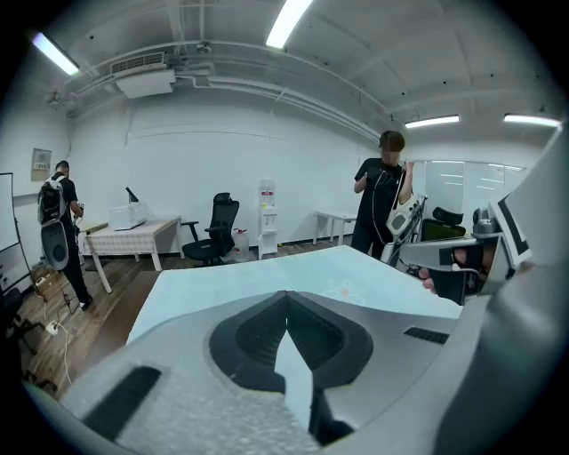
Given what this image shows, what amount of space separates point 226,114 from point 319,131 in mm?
1861

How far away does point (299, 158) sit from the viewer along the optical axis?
2.43 meters

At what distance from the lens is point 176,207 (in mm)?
1800

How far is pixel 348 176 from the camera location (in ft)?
9.82

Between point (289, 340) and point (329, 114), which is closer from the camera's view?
point (289, 340)

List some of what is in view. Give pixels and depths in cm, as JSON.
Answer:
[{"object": "cloth", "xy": [259, 277], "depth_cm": 50.5}]

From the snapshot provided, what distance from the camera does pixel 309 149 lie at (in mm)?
2472

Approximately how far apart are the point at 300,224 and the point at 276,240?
685mm

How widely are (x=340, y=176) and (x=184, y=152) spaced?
3137 millimetres

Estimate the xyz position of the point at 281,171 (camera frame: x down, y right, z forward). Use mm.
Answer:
(-996, -49, 2354)

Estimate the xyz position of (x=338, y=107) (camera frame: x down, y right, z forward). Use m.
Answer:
(-2.630, 1.200, 2.284)

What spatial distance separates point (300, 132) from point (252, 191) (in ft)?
5.00

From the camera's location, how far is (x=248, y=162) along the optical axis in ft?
6.90

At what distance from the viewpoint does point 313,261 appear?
0.64 metres

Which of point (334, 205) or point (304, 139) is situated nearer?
point (304, 139)

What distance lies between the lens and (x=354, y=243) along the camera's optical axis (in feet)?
3.85

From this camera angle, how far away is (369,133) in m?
2.49
